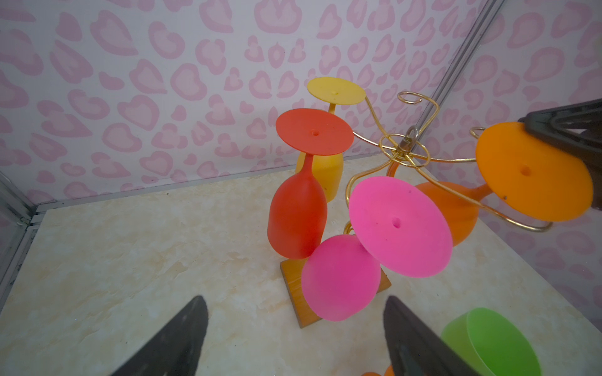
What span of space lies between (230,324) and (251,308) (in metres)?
0.043

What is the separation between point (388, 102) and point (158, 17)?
64.3 cm

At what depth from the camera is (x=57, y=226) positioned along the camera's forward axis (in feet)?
1.501

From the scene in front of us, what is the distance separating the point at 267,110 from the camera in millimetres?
561

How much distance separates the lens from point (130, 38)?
0.377m

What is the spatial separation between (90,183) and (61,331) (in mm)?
313

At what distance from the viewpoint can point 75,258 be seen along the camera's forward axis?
0.417 metres

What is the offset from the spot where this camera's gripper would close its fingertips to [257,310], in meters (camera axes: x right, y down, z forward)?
(-0.067, 0.167, 0.306)

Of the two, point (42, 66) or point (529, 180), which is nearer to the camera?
point (529, 180)

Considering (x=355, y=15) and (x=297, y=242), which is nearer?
(x=297, y=242)

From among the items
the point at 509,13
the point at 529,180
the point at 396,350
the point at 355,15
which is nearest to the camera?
the point at 396,350

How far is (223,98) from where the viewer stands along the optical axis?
50.1 cm

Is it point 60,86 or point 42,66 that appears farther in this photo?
point 60,86

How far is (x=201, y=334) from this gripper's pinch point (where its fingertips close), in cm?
3.9

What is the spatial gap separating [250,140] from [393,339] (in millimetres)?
573

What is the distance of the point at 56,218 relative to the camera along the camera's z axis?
468 millimetres

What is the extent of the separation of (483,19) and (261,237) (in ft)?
2.733

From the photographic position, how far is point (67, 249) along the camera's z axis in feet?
1.403

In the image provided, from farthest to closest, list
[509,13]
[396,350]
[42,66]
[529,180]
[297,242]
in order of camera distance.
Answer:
[509,13], [42,66], [297,242], [529,180], [396,350]

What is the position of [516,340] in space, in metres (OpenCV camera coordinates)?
(0.295, 0.188, 0.277)

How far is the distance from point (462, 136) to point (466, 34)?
282mm

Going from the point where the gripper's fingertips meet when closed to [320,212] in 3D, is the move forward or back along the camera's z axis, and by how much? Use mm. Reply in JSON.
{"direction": "forward", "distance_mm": 177}

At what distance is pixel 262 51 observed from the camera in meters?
0.467

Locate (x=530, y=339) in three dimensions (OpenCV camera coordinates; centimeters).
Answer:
(49.0, 29.1, 43.4)

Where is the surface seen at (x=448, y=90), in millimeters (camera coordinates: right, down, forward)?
(531, -311, 715)

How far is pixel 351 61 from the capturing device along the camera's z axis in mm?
558

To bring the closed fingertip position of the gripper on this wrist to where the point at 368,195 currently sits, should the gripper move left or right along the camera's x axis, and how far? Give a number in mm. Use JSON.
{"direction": "right", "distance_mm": 59}
